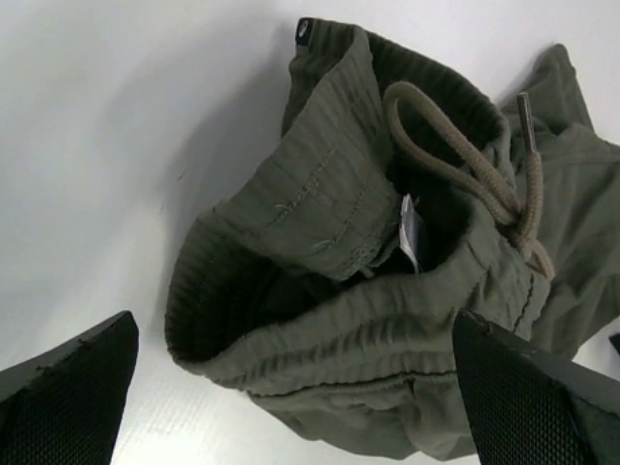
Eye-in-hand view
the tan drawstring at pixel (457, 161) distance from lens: 0.206 m
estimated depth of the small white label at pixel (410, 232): 0.191 m
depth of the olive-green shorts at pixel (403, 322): 0.195 m
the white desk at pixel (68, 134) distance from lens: 0.239 m
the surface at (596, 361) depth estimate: 0.462 m
